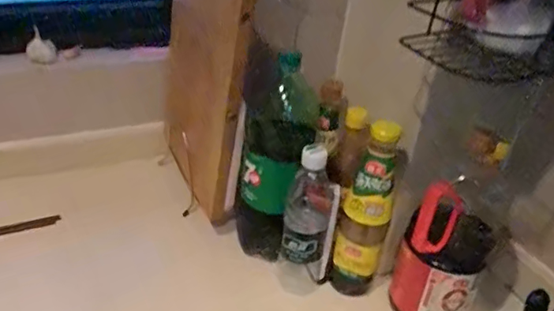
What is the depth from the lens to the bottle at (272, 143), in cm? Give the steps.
Edge pixels: (286, 51), (270, 261)
Physical size across the line of sight: about 30.0 cm
Size in pixels = sqrt((286 - 270)^2 + (261 - 51)^2) = 211 px
Focal length: about 510 px
Depth = focal length * physical size / size in pixels = 510 * 30.0 / 211 = 72.5 cm
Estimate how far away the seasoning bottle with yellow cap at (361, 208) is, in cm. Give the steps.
Edge pixels: (384, 119), (350, 295)
Physical size across the line of sight: about 24.4 cm
Size in pixels = sqrt((384 - 350)^2 + (295 - 119)^2) = 179 px
Depth = focal length * physical size / size in pixels = 510 * 24.4 / 179 = 69.5 cm
